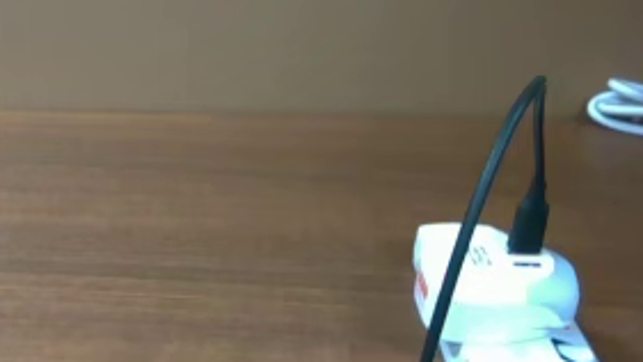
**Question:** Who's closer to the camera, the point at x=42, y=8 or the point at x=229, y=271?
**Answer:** The point at x=229, y=271.

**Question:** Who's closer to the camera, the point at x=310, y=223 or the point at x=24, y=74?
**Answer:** The point at x=310, y=223.

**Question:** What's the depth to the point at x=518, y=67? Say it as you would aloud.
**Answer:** Six hundred fifty-two millimetres.

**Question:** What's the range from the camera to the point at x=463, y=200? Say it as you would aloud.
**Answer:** Five hundred thirty-one millimetres.

